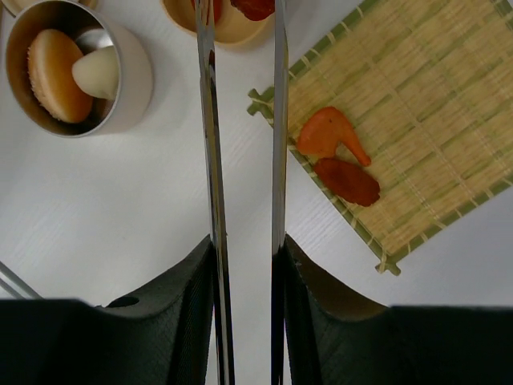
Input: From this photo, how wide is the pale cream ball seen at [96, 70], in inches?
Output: Maybe 1.7 in.
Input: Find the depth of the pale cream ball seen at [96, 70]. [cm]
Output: Roughly 27.4 cm from the viewpoint.
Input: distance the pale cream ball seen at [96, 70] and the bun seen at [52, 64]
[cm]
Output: roughly 4.6 cm
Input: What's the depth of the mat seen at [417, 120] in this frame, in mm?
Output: The depth is 288 mm.
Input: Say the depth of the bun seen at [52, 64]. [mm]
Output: Estimated at 282 mm.
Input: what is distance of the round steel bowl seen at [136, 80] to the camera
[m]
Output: Roughly 0.287 m.
